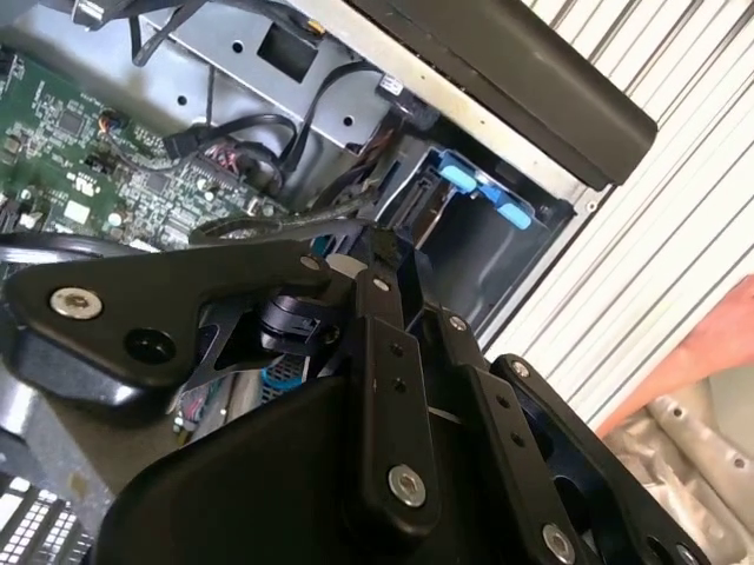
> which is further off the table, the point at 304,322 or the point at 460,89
the point at 304,322
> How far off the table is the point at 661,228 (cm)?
0.0 cm
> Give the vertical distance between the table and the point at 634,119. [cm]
16.3 cm
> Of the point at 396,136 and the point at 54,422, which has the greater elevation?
the point at 54,422
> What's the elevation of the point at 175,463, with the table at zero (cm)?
29.3 cm
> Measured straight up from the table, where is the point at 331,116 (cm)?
9.3 cm
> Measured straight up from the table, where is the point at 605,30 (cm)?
0.0 cm
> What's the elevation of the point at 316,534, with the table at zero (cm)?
29.9 cm
